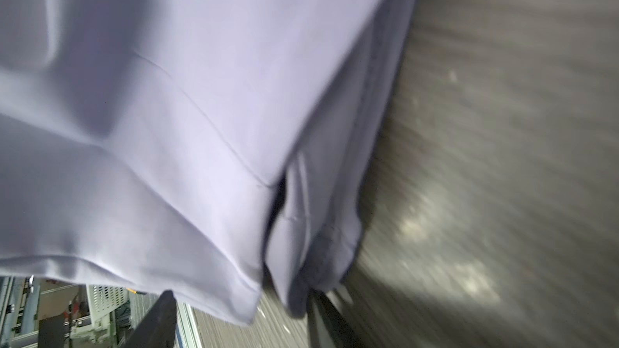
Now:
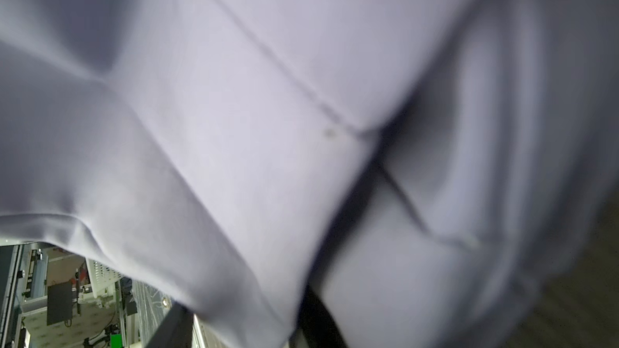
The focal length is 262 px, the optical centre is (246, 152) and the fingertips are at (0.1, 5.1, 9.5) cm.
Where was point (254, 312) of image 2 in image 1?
[236, 289]
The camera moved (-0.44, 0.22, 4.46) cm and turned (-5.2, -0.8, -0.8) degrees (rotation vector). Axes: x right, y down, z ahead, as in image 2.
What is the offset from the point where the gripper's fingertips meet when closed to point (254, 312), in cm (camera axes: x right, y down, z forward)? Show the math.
In image 1: (236, 289)
Lens distortion: small, but non-square pixels can throw off triangulation
Depth: about 8.0 cm
Right of the camera: about 0.3 cm
Down from the camera: about 4.5 cm
From the fingertips = (right, down, depth) - fingertips = (0.3, 4.5, 8.0) - (0.1, 5.1, 9.5) = (0.2, -0.6, -1.5) cm
Between the fingers? maybe
